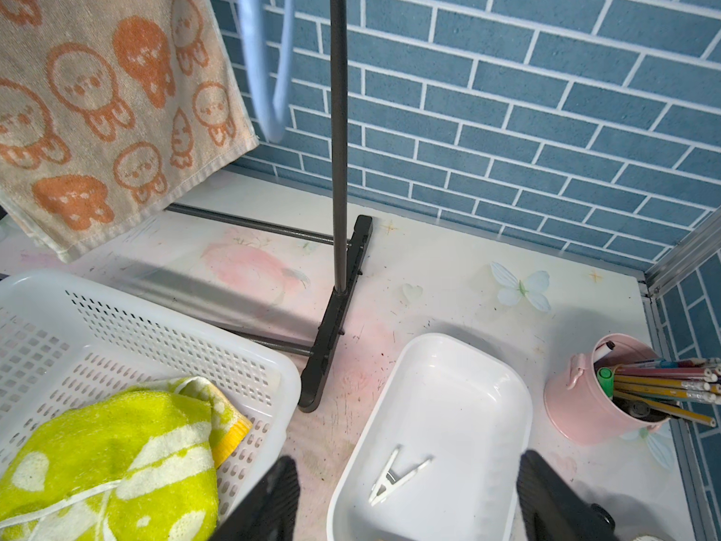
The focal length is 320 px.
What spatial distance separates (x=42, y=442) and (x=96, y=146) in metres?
0.272

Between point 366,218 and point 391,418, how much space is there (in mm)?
314

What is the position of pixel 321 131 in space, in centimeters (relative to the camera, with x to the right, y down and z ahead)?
(-6.3, -22.5, 58.1)

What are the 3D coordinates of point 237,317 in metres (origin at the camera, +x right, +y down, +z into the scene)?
(-0.173, 0.065, 0.485)

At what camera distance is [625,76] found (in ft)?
1.199

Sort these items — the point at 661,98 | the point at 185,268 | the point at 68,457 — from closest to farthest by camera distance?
the point at 68,457 → the point at 661,98 → the point at 185,268

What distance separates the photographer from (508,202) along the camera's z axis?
1.792 ft

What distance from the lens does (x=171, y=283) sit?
0.518 meters

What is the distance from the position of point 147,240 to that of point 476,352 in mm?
537

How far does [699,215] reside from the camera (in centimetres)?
44.3

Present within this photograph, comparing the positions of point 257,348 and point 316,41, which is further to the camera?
point 316,41

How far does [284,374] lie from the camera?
0.325m

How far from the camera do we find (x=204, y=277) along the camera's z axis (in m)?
0.524

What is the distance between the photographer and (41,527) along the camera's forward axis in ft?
1.040

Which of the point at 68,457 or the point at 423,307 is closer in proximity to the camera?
the point at 68,457

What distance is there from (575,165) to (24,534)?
0.759 meters

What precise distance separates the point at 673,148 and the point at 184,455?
69.6 cm

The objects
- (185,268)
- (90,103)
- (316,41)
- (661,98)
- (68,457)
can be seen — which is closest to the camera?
(90,103)

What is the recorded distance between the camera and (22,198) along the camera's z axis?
1.030ft

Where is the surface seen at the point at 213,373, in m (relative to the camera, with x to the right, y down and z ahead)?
(-0.170, 0.115, 0.397)

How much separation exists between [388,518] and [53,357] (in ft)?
1.411

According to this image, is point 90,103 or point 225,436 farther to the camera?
point 225,436

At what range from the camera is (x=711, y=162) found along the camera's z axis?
0.390 metres
